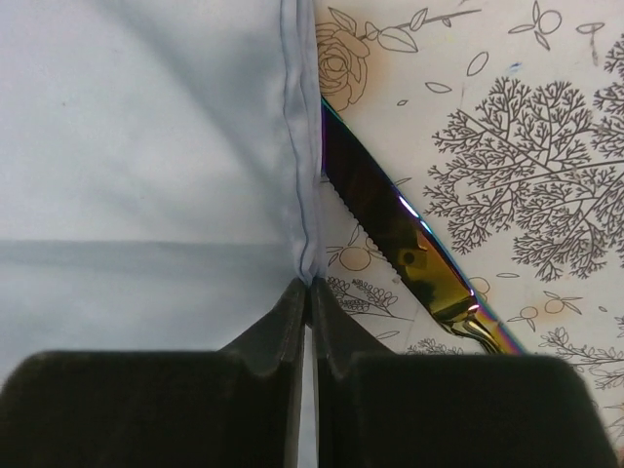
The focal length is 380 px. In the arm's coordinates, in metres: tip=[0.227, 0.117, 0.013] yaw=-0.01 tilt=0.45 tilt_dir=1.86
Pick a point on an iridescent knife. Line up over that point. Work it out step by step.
Iridescent knife: at (390, 235)
Spot straight below the gripper: (309, 284)
Gap right in the picture ≈ 0.030 m
Gap up in the picture ≈ 0.023 m
Picture right, in the arm's axes = (cos(yaw), sin(yaw)) = (cos(-0.01), sin(-0.01)) = (1.000, -0.010)
Picture up, in the arm's axes = (-sin(yaw), cos(yaw)) = (0.010, 1.000)
Move = gap right × picture right + gap up × picture up = 0.030 × (1.000, -0.010) + 0.023 × (0.010, 1.000) = (0.030, 0.023) m
New position = tip + move = (0.227, 0.117) + (0.030, 0.023) = (0.257, 0.140) m
Distance to move = √(0.030² + 0.023²) = 0.038 m
Lined up to begin with (within 0.02 m)? 0.038 ≥ 0.02, so no
